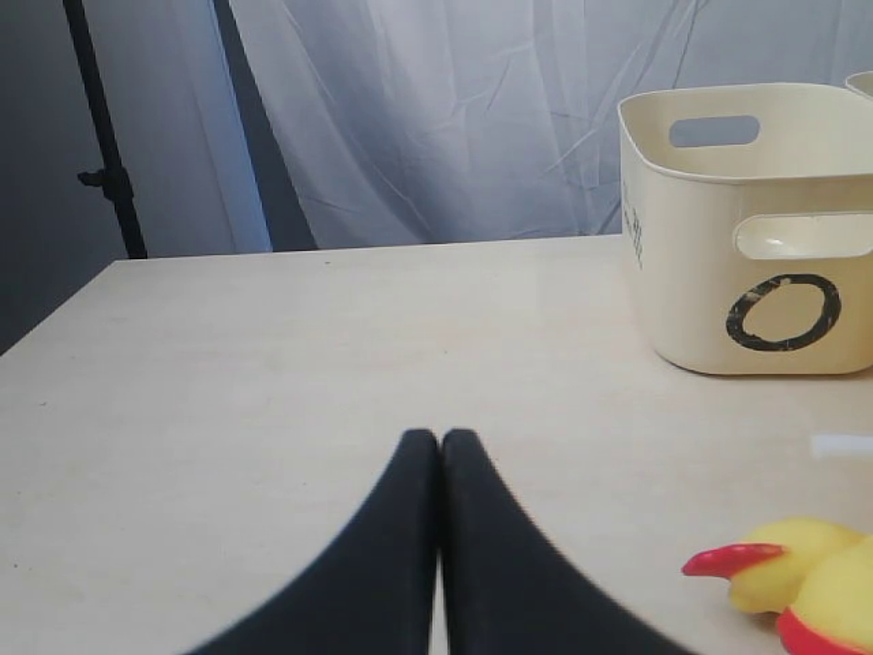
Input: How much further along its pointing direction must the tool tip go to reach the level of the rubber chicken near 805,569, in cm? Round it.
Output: Roughly 11 centimetres
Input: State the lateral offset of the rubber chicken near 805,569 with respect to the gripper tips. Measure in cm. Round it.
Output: 14 centimetres to the right
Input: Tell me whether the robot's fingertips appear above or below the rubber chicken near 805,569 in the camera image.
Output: Above
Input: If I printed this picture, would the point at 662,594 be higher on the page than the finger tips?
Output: No
